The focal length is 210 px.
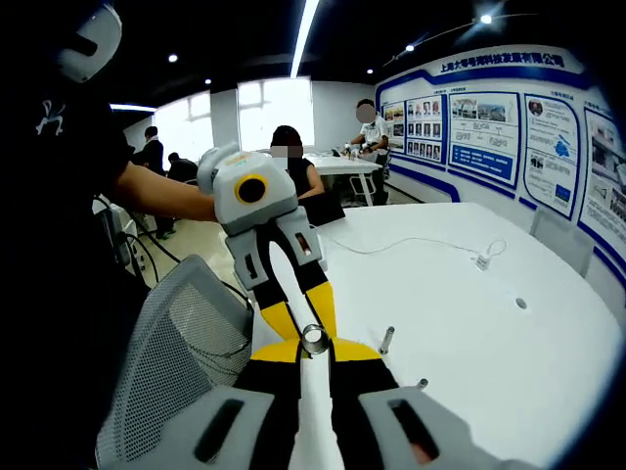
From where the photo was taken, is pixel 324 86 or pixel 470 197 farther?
pixel 324 86

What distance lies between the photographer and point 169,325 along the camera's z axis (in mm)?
214

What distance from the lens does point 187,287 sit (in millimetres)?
267

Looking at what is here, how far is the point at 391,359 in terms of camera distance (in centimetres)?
26.6

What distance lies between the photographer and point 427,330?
0.304 metres

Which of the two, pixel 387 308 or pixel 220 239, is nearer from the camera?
pixel 387 308

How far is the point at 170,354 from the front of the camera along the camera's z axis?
0.635 ft

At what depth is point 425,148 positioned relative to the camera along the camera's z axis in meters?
2.763

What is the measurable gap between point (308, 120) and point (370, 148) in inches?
91.62

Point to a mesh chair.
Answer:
(187,334)

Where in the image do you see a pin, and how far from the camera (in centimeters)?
(388, 339), 26.1 centimeters

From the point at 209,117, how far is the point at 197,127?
37.4cm

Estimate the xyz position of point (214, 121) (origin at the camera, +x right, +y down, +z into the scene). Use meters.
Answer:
(-2.301, -2.720, 3.662)

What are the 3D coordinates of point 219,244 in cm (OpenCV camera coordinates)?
(-118.2, 2.2, 232.0)

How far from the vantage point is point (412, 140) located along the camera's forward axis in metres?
3.080

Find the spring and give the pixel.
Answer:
(313, 339)

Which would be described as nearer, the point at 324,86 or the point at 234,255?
the point at 234,255

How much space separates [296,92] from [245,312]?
4.834 m

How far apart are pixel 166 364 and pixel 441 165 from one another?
11.094 ft

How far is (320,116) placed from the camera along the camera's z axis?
4029 mm
